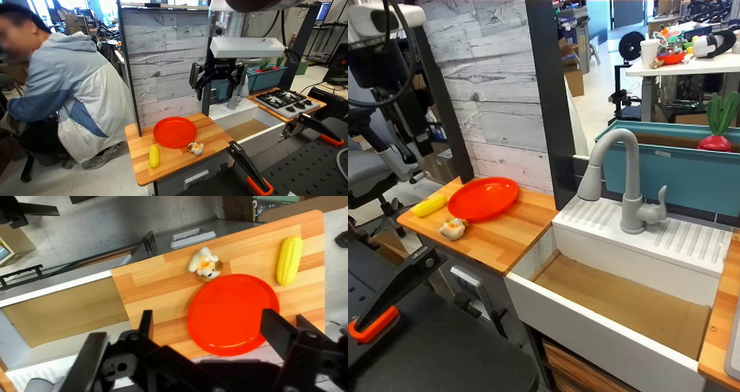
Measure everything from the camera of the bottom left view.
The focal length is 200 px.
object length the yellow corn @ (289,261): 9.0 cm.
